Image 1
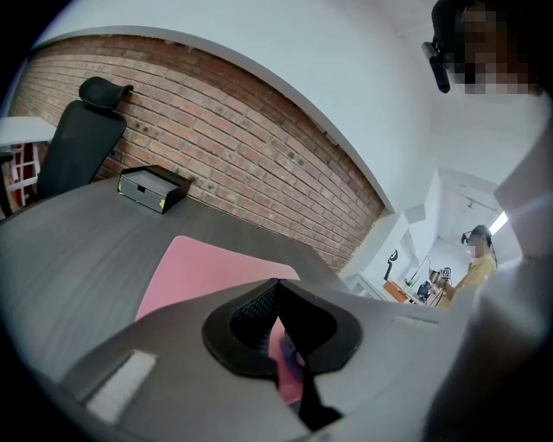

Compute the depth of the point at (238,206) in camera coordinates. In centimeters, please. ~68.5 centimeters
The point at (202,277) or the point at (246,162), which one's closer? the point at (202,277)
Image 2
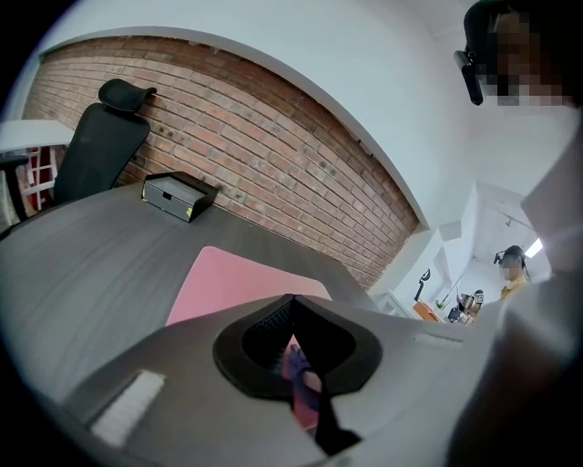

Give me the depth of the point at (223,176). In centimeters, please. ~57.3 centimeters
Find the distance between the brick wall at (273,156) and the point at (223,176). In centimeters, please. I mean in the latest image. ~25.1 centimeters
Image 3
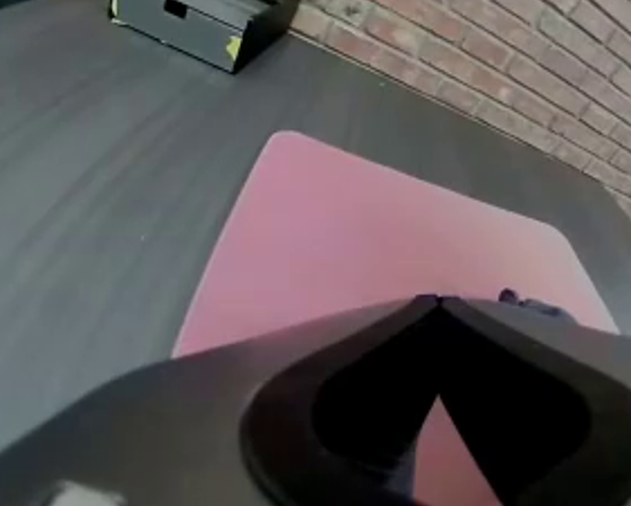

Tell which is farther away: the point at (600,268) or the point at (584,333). the point at (600,268)
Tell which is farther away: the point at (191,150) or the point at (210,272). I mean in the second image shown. the point at (191,150)
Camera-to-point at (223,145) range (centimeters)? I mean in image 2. ~51.9 centimeters
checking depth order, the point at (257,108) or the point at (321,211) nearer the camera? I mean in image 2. the point at (257,108)
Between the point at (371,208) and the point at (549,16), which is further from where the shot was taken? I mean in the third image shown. the point at (549,16)
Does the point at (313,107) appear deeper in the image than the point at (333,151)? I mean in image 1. no
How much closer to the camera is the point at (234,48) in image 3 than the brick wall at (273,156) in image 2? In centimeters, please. 21.3 centimeters
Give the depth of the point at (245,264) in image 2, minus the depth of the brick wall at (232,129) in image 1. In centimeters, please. -15.5 centimeters
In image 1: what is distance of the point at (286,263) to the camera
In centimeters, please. ~54.1 centimeters
